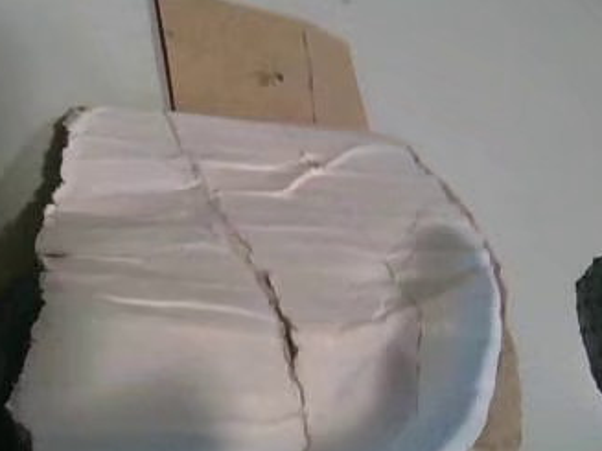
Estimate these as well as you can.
Of point x=207, y=437 and point x=0, y=140, the shallower in depth is point x=207, y=437.
Of point x=87, y=39 and point x=223, y=402, the shallower in depth is point x=223, y=402.
Of point x=335, y=407 and point x=339, y=54, the shallower in depth is point x=335, y=407.
Point x=242, y=188 appears at a camera distance of 4.5 inches.
The distance from point x=242, y=188 to point x=207, y=437 is 1.8 inches.
